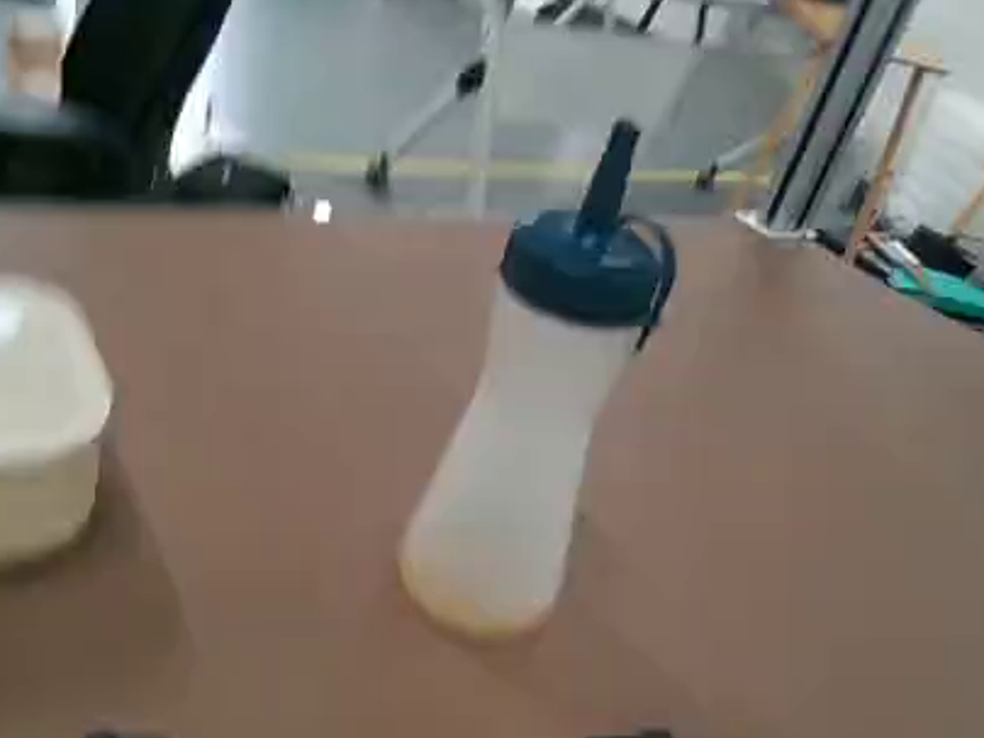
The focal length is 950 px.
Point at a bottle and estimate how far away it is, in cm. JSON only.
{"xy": [585, 286], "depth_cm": 29.7}
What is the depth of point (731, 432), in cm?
55.8
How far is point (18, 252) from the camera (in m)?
0.541
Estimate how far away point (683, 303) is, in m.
0.702
